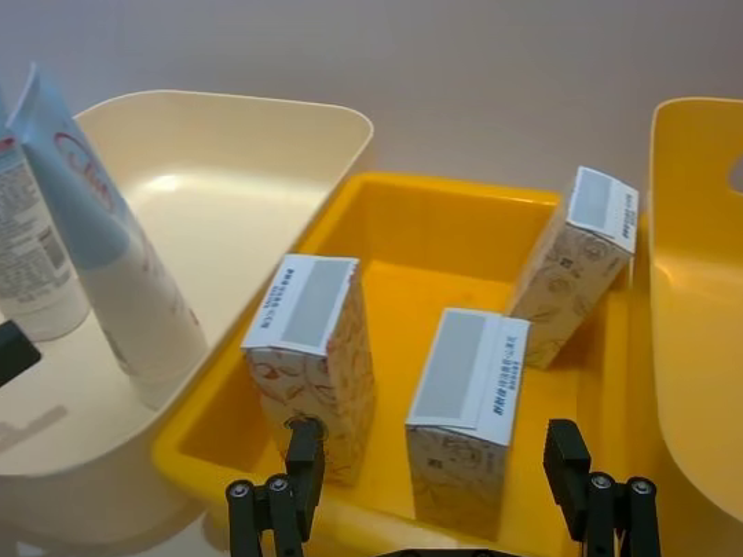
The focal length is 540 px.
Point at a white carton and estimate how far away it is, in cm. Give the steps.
Pixel: (460, 422)
Edges: (410, 412), (512, 428)
Size in the image = √((512 - 410)² + (428 - 412)²) = 103 px
Real size ≈ 3.4 cm
Distance from the camera = focal length · real size / size in the image = 540 · 3.4 / 103 = 17.8 cm
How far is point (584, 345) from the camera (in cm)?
31.4
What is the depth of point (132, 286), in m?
0.25
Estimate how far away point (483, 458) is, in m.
0.18
